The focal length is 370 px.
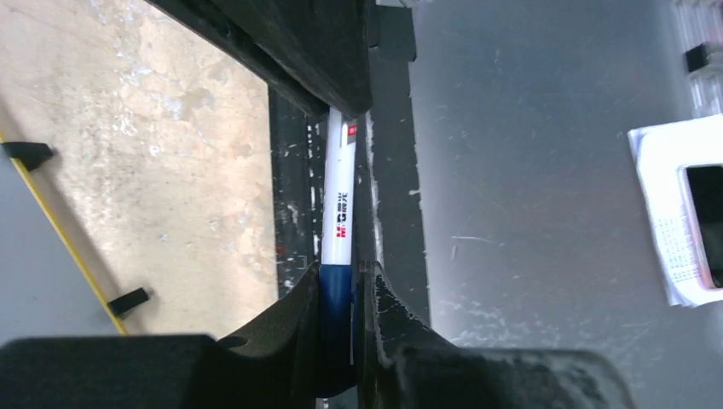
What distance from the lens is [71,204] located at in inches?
12.29

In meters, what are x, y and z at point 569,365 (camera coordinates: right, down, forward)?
(0.019, 0.015, 0.033)

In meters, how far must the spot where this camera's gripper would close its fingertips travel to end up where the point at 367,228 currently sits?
0.214

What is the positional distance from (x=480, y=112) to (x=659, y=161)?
0.791 ft

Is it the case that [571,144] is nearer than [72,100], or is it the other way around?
[72,100]

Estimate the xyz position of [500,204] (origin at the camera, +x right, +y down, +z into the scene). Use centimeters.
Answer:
(14.5, -0.3, 39.7)

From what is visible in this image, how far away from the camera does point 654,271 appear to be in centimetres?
43.0

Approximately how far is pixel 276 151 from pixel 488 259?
24.5 centimetres

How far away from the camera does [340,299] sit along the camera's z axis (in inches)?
4.64

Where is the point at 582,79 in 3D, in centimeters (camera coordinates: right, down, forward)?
(26.6, -15.8, 44.7)

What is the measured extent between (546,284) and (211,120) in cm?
38.5

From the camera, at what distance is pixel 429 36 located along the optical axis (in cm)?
40.9

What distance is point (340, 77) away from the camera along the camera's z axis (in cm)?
10.9

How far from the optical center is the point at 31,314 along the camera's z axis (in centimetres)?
23.5

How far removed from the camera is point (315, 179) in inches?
14.24

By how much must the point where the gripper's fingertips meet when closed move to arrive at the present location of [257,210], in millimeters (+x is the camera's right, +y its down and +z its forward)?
(-96, -22, 199)

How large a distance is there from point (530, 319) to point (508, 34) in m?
0.328

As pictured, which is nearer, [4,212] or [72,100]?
[4,212]

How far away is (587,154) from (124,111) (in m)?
0.495

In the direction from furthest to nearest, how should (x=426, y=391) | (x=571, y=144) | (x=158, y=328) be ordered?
(x=571, y=144) > (x=158, y=328) > (x=426, y=391)

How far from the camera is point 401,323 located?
9.0 cm

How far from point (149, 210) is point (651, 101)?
596 mm

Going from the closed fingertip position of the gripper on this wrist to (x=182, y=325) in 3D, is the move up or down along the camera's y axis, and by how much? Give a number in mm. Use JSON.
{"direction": "down", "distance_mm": 79}

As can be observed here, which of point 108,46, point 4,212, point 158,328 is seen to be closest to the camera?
point 4,212

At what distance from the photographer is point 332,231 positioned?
0.122 metres

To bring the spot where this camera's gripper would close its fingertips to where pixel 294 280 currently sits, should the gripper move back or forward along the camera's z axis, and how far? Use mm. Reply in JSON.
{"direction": "forward", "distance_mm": 197}

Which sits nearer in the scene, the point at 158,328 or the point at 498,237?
the point at 158,328
